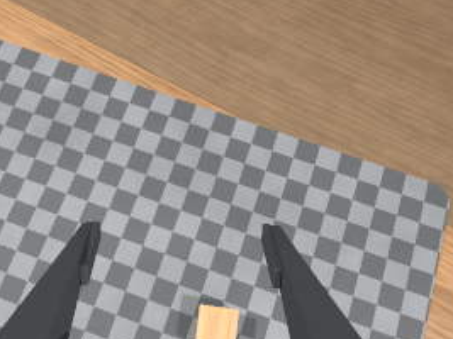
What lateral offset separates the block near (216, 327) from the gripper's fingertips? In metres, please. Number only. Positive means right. +0.02
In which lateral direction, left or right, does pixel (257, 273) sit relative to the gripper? right
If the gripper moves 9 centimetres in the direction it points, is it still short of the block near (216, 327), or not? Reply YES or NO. YES
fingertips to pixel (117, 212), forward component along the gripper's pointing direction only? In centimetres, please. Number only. 29
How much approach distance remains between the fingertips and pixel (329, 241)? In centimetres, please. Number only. 28
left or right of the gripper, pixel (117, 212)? left
